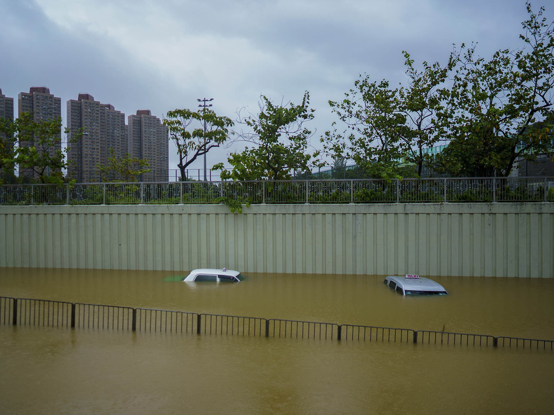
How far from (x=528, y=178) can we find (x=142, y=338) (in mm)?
14734

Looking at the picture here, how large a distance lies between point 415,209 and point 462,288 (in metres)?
3.63

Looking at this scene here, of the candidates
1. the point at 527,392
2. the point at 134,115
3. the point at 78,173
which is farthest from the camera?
the point at 134,115

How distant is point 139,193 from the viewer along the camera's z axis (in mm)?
18147

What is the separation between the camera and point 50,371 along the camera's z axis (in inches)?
280

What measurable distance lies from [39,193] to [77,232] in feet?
8.56

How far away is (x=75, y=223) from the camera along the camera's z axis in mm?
18190

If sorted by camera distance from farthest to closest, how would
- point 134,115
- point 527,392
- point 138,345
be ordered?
point 134,115
point 138,345
point 527,392

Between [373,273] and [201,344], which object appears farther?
[373,273]

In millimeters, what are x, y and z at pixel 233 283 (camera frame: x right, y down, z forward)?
(-1503, 2635, 14710)

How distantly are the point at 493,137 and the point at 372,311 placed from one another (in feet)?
36.3

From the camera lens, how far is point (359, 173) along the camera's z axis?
18.9m

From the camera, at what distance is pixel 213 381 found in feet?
22.5

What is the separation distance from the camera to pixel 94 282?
600 inches

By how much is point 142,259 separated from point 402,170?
11.5 meters

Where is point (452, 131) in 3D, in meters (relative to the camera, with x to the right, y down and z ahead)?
(7.68, -3.34, 18.73)

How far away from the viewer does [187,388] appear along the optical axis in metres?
6.60

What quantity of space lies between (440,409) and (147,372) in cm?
466

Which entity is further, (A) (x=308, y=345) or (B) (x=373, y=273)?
(B) (x=373, y=273)

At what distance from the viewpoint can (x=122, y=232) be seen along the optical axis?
17.9 metres

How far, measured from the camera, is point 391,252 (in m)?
16.6

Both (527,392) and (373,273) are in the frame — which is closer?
(527,392)

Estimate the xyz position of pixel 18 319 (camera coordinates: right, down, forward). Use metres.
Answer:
(-6.38, 2.77, 10.33)
